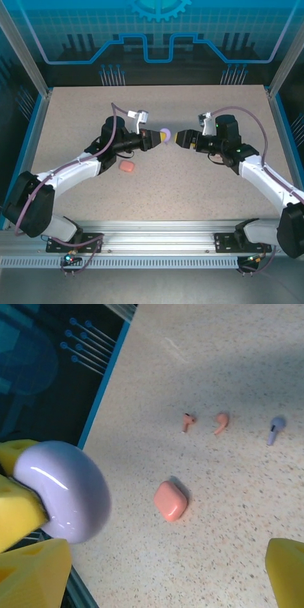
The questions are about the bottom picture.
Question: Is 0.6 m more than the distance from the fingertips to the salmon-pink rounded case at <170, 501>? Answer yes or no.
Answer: Yes.

